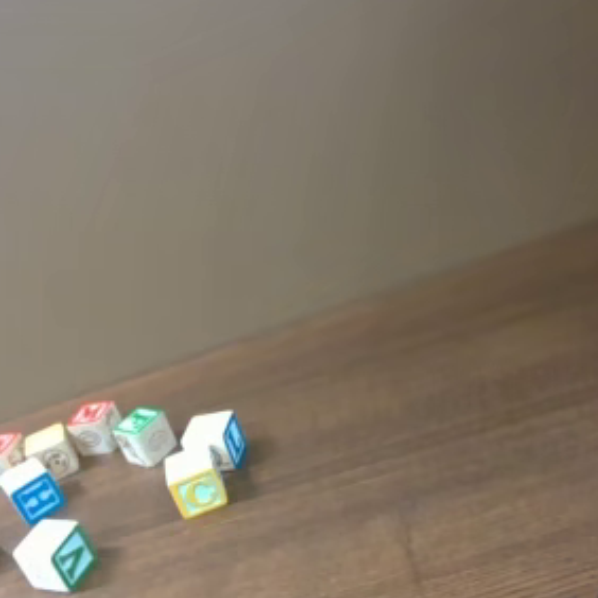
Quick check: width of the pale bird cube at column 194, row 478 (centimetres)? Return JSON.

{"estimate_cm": 3.3}

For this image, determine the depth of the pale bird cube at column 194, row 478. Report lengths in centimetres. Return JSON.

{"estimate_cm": 42.2}

